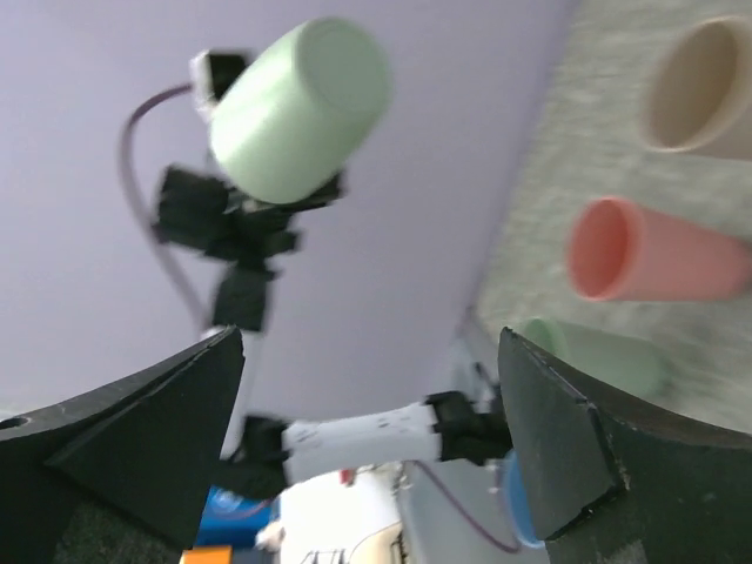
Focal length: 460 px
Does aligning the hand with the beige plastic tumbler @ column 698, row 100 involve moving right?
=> Yes
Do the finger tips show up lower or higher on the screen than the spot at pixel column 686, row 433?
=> The finger tips are higher in the 2D image.
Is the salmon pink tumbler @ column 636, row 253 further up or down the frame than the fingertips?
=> The salmon pink tumbler @ column 636, row 253 is further up in the frame.
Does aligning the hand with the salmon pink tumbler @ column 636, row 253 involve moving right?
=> Yes
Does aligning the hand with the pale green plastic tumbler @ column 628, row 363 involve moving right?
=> Yes
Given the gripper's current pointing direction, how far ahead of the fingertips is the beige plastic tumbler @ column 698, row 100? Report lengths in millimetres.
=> It's 244 millimetres.
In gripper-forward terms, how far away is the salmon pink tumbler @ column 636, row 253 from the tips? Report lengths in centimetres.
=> Roughly 15.5 centimetres ahead of the tips.
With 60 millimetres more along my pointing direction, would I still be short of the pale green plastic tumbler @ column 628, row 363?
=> Yes
